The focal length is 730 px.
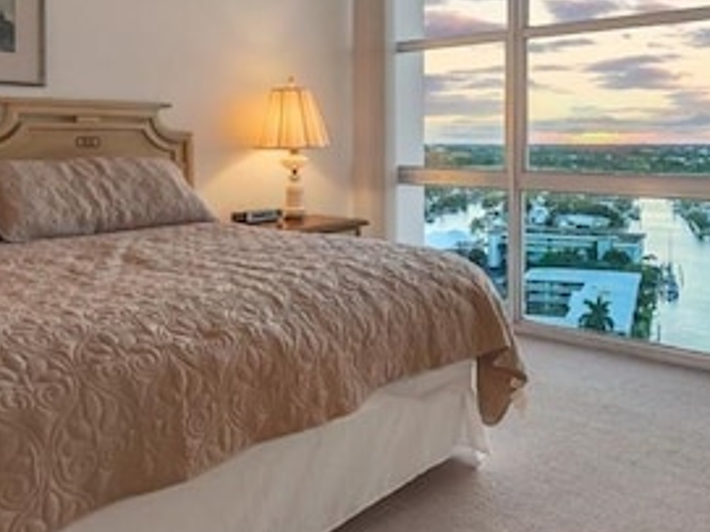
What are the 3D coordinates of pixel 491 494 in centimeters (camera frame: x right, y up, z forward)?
(45, -70, 237)

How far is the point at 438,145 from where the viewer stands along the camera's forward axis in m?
4.52

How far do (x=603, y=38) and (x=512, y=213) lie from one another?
1.11 m

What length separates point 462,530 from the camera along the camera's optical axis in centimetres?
217

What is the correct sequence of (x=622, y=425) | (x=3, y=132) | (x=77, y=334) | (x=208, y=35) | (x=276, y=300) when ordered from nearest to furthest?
(x=77, y=334), (x=276, y=300), (x=622, y=425), (x=3, y=132), (x=208, y=35)

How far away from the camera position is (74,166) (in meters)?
3.36

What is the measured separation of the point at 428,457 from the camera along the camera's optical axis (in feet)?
8.05

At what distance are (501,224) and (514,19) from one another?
118 cm

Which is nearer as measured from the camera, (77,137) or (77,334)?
(77,334)

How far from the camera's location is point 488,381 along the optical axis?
2.52m

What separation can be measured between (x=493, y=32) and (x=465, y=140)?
0.67 metres

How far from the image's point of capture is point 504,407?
8.20ft

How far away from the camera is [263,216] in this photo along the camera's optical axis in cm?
422

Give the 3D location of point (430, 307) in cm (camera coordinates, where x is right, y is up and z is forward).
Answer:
(25, -12, 228)

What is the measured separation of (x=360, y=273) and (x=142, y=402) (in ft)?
2.62

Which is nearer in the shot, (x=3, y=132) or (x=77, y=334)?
(x=77, y=334)

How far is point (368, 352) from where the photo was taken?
2085 mm

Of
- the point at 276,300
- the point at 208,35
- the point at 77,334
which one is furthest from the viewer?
the point at 208,35

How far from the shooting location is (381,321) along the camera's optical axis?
7.00 ft

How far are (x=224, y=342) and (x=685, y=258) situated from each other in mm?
2587

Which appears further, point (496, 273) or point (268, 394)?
point (496, 273)

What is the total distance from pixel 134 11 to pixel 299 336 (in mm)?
2579

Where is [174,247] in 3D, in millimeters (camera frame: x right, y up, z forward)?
(-618, 83, 2762)
